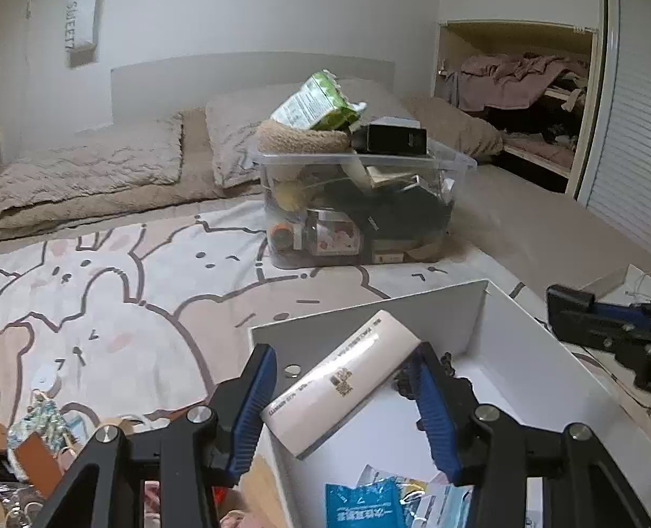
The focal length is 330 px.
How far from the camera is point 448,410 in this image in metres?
0.078

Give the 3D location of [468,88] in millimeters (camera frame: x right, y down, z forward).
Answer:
(599, -751, 1146)

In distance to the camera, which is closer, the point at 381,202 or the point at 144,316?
the point at 144,316

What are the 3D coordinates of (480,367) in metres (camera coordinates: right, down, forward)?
(0.194, 0.131, 0.364)

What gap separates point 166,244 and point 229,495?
0.514 metres

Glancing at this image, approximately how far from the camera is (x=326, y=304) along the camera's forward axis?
19.33 inches

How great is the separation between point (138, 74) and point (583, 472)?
1362mm

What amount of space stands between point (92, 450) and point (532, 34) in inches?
59.78

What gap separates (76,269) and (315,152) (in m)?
0.522

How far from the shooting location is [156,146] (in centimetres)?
82.1

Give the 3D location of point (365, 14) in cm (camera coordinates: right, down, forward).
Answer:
(15.5, -105.4, 107.1)

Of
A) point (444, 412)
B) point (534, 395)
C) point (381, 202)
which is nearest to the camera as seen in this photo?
point (444, 412)

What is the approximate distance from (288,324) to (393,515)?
0.194m

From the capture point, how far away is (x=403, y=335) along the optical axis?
0.340ft

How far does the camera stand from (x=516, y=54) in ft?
3.422

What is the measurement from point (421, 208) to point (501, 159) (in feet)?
2.827

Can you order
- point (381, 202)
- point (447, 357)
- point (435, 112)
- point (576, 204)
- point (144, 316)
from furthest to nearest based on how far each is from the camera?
point (435, 112), point (576, 204), point (381, 202), point (144, 316), point (447, 357)

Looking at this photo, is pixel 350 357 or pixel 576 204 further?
pixel 576 204

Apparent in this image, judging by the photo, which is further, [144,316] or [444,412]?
[144,316]

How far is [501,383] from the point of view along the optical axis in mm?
327

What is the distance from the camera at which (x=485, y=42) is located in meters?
1.215

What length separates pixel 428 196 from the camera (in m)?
0.532

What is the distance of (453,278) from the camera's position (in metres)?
0.544
